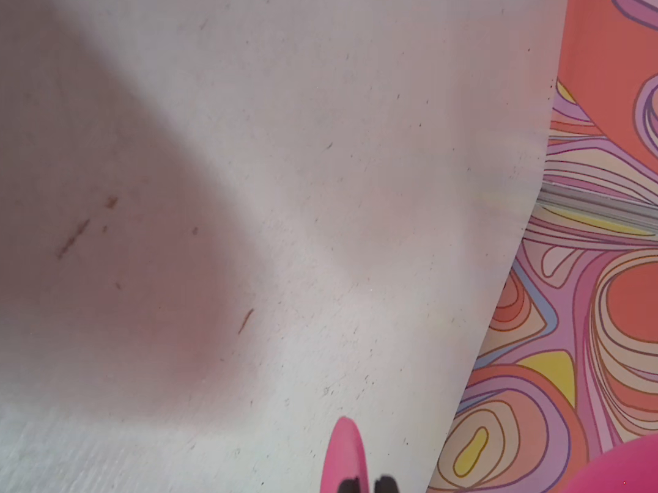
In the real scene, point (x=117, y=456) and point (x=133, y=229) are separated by 64 mm, point to point.
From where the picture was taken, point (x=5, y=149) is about 83 mm away.
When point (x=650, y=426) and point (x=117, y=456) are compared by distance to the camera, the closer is point (x=117, y=456).
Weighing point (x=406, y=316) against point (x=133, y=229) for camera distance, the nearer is point (x=133, y=229).
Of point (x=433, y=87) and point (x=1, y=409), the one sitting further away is point (x=433, y=87).
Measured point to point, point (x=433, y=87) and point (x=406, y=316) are 156 mm apart.
